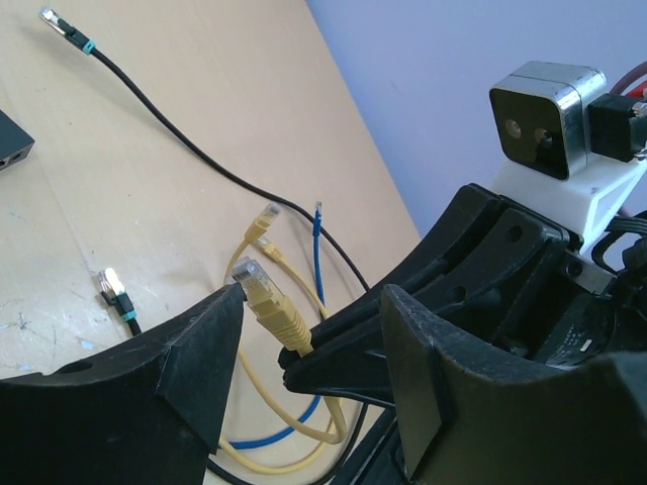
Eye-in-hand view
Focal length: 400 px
[request] find the forward offset of the black box at (x=16, y=143) from the fingertips along the gripper's pointing direction
Use m. Just the number.
[reply] 0.15
[request] Where does the black box at (x=16, y=143) sit laterally compared with the fingertips (m)? Just the number. Use signs: + is right.
[reply] -0.21
